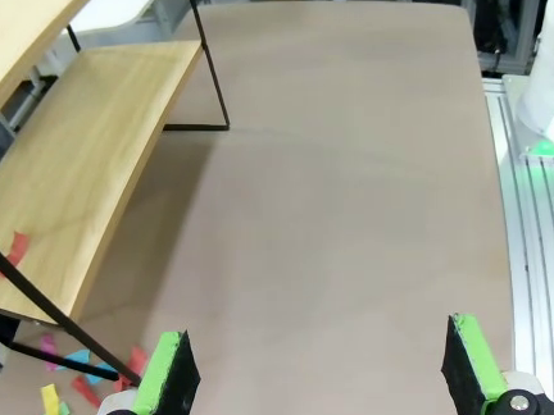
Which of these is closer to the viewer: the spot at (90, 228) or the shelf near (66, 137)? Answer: The spot at (90, 228).
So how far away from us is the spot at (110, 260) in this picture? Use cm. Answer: Approx. 58.4 centimetres.
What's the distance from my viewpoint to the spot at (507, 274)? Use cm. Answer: Approx. 49.1 centimetres.
